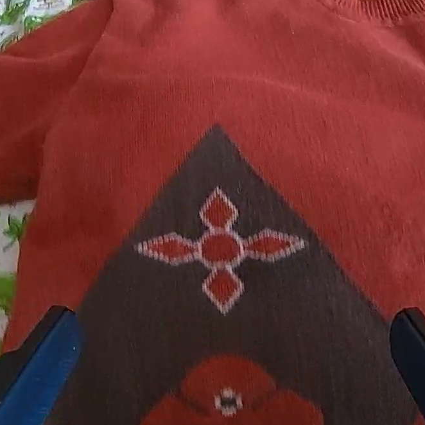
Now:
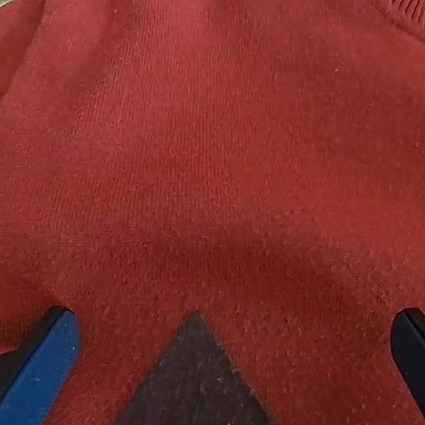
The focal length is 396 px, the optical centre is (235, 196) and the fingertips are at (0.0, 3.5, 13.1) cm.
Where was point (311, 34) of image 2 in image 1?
[277, 18]
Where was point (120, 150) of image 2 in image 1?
[166, 86]
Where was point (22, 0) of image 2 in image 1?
[91, 4]
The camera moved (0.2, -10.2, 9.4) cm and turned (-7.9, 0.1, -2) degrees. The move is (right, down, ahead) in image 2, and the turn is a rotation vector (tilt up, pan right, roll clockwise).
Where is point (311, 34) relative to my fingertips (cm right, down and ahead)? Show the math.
In image 1: (277, 18)
Lens distortion: too large to triangulate
Depth by eye ~ 17.1 cm
Right of the camera ~ 3.5 cm
Down from the camera ~ -7.5 cm
From the fingertips = (right, down, depth) - fingertips = (3.5, -7.5, 17.1) - (0.0, 3.5, 13.1) = (3.5, -11.0, 4.0) cm
Between the fingers? no
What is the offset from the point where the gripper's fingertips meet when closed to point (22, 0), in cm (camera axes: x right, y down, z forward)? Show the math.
In image 1: (91, 4)
Lens distortion: too large to triangulate
Depth by eye ~ 18.3 cm
Right of the camera ~ -12.2 cm
Down from the camera ~ -11.3 cm
From the fingertips = (right, down, depth) - fingertips = (-12.2, -11.3, 18.3) - (0.0, 3.5, 13.1) = (-12.2, -14.8, 5.2) cm
Between the fingers? no
